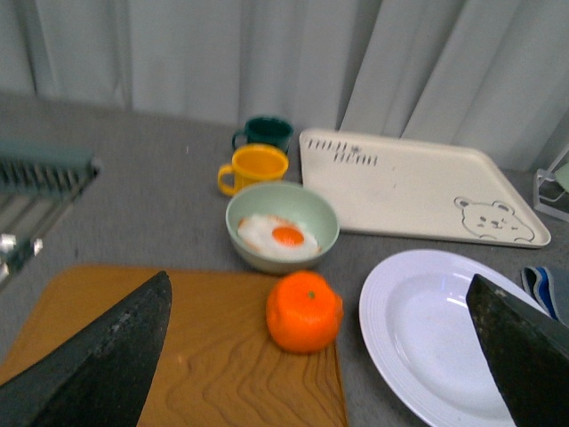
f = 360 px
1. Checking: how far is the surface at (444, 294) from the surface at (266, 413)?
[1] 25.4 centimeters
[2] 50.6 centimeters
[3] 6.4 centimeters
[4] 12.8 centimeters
[1]
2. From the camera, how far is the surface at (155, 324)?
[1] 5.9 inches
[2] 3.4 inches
[2]
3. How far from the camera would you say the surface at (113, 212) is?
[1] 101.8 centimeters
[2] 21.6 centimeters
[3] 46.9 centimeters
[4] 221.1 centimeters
[3]
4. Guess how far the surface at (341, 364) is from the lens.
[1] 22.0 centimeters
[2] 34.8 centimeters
[2]
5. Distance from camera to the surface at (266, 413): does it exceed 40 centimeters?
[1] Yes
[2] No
[2]
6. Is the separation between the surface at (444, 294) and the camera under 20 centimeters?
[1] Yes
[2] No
[2]
